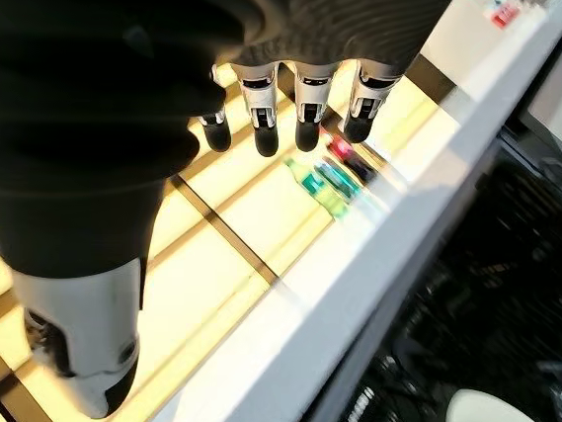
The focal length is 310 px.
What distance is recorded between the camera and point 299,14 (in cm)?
7.1

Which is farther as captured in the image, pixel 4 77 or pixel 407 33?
pixel 407 33

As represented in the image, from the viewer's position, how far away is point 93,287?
2.53 inches

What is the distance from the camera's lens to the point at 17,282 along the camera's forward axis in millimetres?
61

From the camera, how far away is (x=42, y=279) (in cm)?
6.0

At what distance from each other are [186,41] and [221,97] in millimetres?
15

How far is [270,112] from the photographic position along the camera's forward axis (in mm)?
167

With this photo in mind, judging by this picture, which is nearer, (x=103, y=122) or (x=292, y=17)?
(x=103, y=122)

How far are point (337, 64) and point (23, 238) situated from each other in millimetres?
121

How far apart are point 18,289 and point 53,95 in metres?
0.045

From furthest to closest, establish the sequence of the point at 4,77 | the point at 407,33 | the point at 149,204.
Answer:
the point at 407,33 > the point at 149,204 > the point at 4,77

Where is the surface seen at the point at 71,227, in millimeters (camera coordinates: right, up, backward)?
(-38, -3, -55)

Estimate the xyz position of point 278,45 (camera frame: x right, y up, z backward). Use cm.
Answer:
(-0.1, 4.2, -8.2)

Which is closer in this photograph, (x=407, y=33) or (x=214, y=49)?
(x=214, y=49)

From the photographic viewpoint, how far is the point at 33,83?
4.2 centimetres

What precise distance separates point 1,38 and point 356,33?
7.2 centimetres

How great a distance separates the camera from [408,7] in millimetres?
76

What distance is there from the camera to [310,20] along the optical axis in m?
0.074

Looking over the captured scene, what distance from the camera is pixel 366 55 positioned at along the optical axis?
91mm

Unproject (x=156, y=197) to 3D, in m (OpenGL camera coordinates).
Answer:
(-0.025, 0.003, -0.063)

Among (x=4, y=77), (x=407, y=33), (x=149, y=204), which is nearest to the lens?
(x=4, y=77)

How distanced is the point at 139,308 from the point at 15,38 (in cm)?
6.5

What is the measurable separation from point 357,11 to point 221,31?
0.115ft
